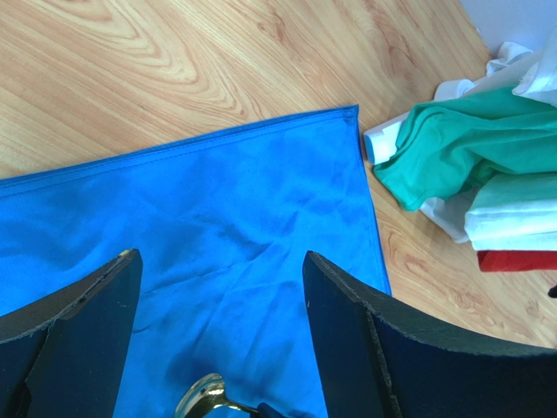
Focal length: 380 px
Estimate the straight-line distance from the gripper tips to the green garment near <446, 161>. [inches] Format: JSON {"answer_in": 14.3}
